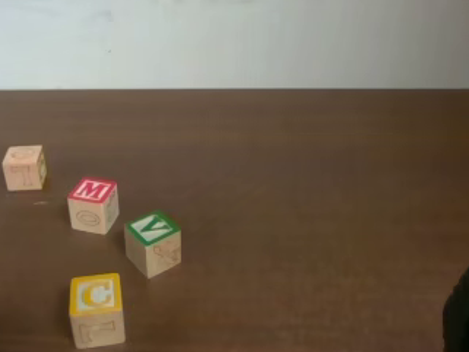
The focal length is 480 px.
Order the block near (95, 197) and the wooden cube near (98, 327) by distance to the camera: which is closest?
the wooden cube

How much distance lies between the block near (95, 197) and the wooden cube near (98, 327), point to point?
around 0.111 metres

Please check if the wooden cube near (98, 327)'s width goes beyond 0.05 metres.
no

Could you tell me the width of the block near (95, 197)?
around 0.038 metres

